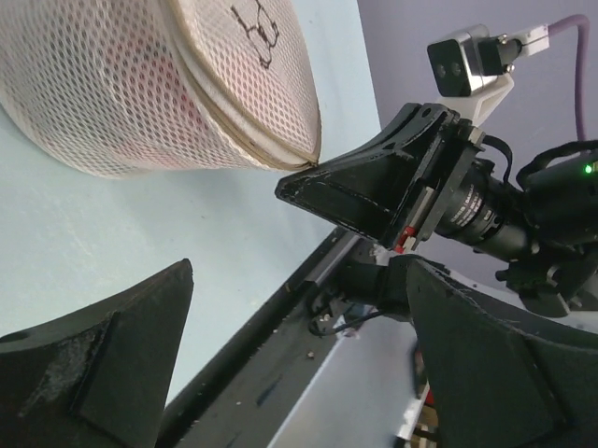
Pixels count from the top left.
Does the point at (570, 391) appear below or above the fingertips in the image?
below
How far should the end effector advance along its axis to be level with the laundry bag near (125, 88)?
9.2cm
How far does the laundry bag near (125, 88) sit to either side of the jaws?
8.8cm left
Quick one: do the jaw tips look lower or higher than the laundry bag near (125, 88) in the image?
lower
